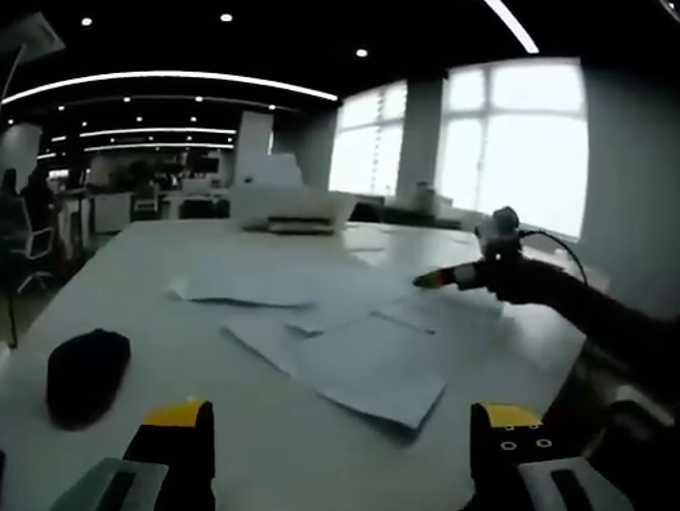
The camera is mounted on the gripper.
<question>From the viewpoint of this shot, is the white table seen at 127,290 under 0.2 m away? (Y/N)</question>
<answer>N</answer>
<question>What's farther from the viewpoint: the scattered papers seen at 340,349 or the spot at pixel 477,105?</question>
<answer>the spot at pixel 477,105</answer>
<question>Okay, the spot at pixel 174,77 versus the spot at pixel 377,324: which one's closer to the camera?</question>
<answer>the spot at pixel 377,324</answer>
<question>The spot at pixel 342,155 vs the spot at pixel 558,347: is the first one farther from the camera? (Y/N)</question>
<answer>Y</answer>
